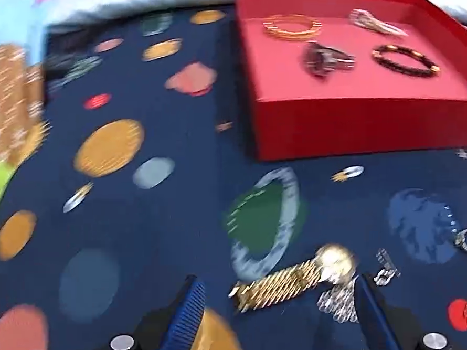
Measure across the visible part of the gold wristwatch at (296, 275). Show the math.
True span ≈ 6.9 cm
Endpoints: (229, 296), (354, 258)
Span in pixels = √((354 − 229)² + (296 − 258)²) = 131 px
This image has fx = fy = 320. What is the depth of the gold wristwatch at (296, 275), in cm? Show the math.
Distance = focal length × true span ÷ span in pixels = 320 × 6.9 ÷ 131 = 16.9 cm
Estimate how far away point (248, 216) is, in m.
0.183
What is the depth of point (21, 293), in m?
0.141
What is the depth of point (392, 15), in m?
0.357
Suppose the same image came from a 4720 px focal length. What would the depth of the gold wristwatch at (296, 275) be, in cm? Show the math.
Distance = focal length × true span ÷ span in pixels = 4720 × 6.9 ÷ 131 = 248.6 cm
